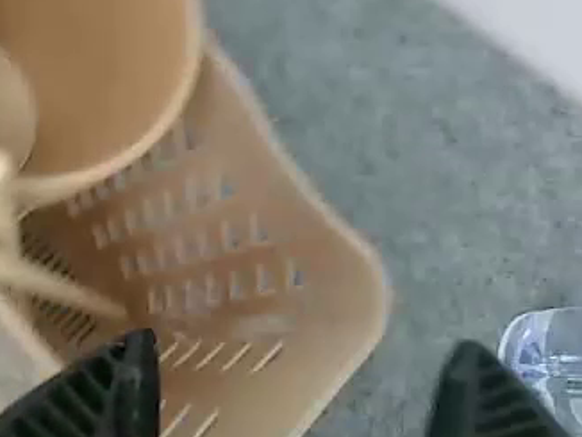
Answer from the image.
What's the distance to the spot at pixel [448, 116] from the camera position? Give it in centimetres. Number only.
44.6
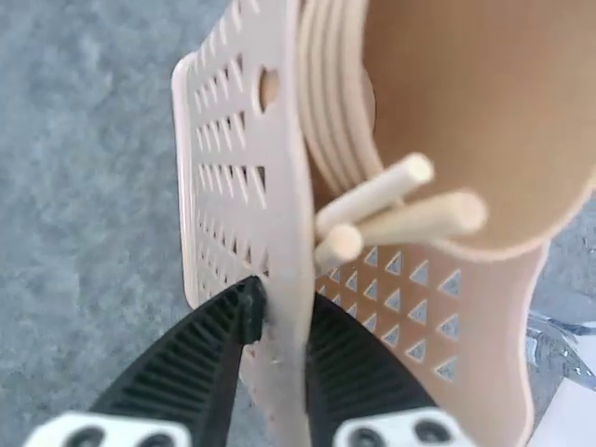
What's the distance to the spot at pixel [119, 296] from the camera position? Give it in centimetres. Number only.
22.6
